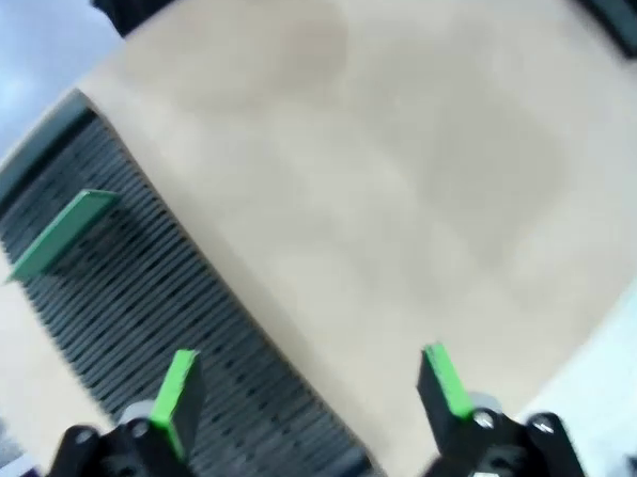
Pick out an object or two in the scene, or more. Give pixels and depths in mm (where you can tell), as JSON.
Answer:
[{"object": "PCB", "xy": [63, 235], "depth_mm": 295}, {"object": "rack", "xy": [202, 350]}]

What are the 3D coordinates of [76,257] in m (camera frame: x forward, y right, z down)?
(0.325, -0.234, 0.017)

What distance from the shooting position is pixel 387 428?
1.134 feet

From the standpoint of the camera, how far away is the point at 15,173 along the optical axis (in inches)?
12.09

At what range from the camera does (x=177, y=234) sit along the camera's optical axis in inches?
13.09

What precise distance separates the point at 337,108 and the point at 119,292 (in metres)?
0.274

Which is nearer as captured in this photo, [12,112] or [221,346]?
[221,346]

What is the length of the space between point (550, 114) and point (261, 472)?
1.611 feet

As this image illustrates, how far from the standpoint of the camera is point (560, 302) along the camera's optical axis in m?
0.364

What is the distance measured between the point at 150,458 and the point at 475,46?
46.5 centimetres

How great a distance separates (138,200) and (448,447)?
0.330m

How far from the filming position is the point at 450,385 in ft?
0.355

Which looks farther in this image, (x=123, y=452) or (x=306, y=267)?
(x=306, y=267)

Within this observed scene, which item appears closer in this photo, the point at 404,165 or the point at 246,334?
the point at 246,334

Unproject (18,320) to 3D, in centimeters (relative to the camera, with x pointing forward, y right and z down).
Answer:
(32.8, -32.8, 8.8)

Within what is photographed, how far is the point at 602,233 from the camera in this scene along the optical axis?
14.67 inches

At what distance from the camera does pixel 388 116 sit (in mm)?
370

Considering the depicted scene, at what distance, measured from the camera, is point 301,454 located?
316 mm
